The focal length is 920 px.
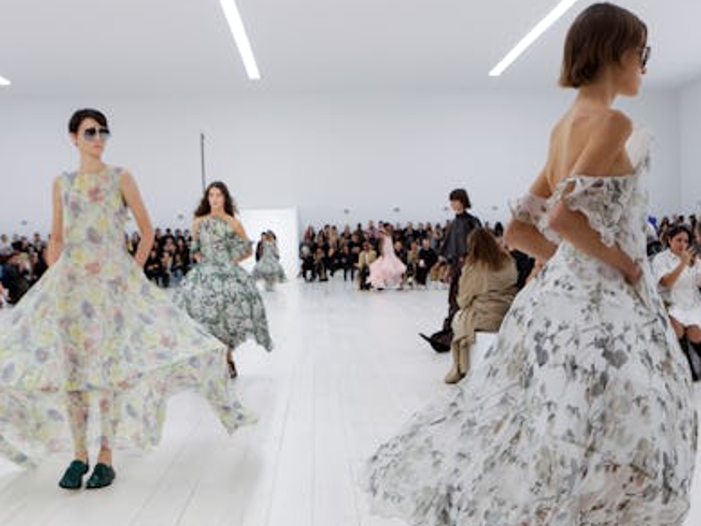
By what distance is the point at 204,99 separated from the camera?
2729 cm

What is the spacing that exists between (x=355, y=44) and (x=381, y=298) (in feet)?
21.5

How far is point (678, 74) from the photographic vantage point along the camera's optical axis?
25.2 m

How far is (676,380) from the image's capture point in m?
1.98

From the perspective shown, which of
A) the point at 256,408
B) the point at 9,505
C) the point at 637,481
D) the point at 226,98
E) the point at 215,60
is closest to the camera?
the point at 637,481

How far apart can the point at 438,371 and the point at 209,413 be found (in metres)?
2.11

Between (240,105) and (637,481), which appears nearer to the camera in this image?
(637,481)

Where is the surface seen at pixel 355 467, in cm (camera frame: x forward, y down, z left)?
(423, 95, -3)

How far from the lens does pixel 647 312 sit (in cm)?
202

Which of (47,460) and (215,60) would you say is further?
(215,60)

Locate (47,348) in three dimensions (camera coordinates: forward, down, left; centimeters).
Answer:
(412, 38, 129)

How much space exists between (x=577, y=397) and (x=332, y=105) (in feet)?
85.0

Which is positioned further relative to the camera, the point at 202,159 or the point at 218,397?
the point at 202,159

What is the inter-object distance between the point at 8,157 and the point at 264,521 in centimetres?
2614

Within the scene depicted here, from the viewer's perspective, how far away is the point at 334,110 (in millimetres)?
27367

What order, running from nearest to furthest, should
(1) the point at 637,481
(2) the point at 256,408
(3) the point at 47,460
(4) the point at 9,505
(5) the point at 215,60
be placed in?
1. (1) the point at 637,481
2. (4) the point at 9,505
3. (3) the point at 47,460
4. (2) the point at 256,408
5. (5) the point at 215,60

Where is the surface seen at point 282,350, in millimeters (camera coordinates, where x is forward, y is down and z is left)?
(9120, 862, 660)

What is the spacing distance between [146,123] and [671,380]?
87.1ft

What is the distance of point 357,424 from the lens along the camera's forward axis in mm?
5265

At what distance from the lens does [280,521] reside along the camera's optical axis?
11.3ft

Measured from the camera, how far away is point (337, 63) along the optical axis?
23.1m

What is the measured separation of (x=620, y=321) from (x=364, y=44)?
1952 centimetres

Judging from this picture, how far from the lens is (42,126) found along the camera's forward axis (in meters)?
27.4
